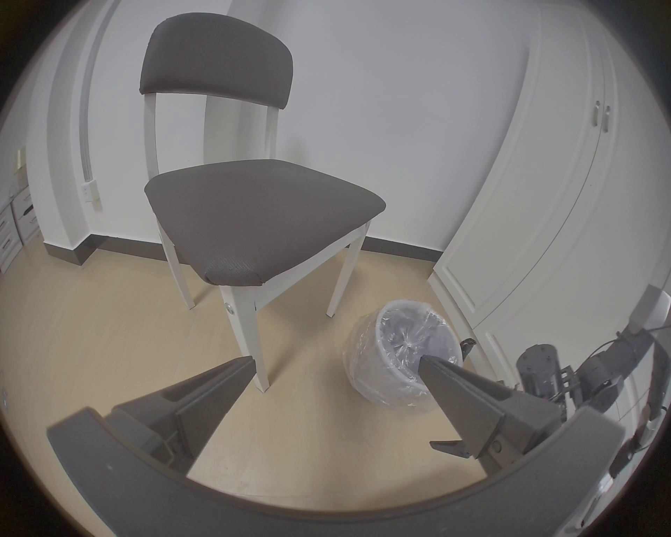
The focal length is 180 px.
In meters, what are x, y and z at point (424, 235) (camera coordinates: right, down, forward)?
(0.542, -0.210, 1.034)

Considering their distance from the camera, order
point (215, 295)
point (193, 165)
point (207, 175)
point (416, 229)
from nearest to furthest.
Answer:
point (207, 175) → point (193, 165) → point (215, 295) → point (416, 229)

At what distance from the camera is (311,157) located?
0.693 m

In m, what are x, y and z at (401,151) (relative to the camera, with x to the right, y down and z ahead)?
(0.295, -0.531, 0.704)

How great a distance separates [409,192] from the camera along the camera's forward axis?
33.25 inches

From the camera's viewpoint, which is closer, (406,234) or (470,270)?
(470,270)

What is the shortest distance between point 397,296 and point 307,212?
2.350 ft

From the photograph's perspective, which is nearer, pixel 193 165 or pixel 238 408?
pixel 238 408

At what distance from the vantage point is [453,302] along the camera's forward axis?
0.774 meters

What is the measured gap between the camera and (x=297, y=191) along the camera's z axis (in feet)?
0.890

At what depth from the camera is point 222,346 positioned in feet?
1.493

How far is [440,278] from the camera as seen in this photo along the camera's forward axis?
872 millimetres

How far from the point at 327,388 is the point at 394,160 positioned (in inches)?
36.36

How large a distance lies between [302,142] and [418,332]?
80.6 cm

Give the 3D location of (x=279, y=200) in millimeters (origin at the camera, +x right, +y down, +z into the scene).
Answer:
(-75, -93, 228)

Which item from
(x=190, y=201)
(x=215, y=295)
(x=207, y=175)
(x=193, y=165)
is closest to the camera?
(x=190, y=201)

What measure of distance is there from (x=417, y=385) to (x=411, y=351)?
0.610ft

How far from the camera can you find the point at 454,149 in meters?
0.689

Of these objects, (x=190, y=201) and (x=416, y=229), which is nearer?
(x=190, y=201)

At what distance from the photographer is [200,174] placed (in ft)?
0.836

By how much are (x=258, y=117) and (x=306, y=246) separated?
748 mm

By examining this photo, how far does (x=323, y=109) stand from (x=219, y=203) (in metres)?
0.673

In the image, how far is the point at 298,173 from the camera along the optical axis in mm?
372
